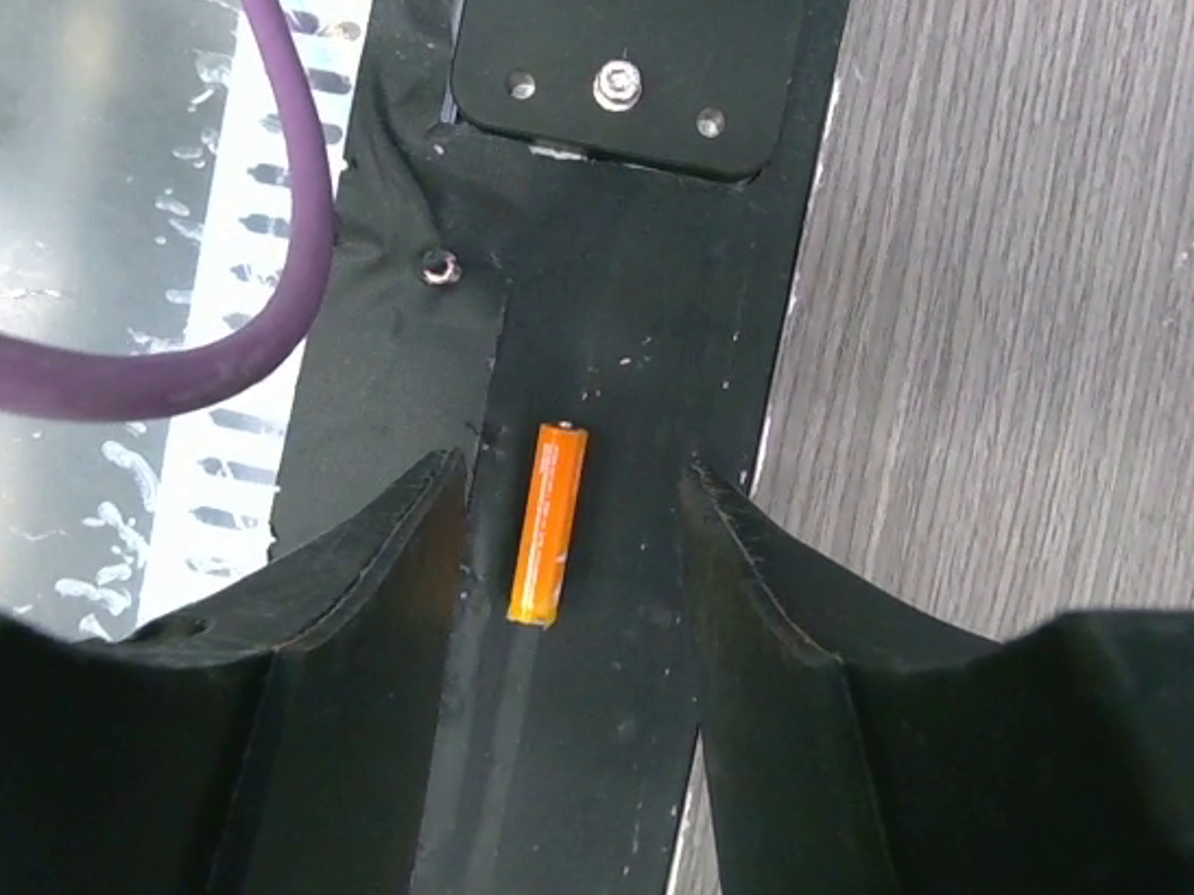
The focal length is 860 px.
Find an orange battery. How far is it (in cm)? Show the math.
Location: (559, 461)
Edges: (531, 622), (564, 424)
Apparent size = √((564 − 531)² + (622 − 424)²) = 201 px
Real size ≈ 4.3 cm
Distance from the camera = focal length × real size ÷ apparent size = 860 × 4.3 ÷ 201 = 18.4 cm
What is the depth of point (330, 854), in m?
0.076
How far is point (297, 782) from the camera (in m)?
0.063
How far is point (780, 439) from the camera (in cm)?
18.8
